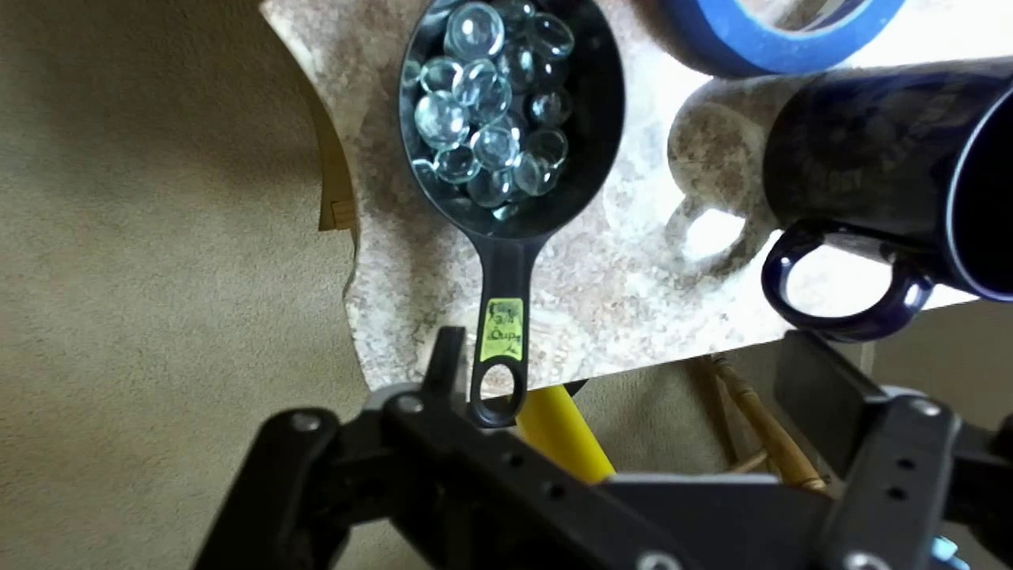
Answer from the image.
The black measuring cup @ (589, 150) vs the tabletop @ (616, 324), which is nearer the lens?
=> black measuring cup
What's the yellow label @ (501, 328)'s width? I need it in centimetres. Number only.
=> 1.6
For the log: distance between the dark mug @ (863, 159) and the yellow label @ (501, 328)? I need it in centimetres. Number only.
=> 14.9
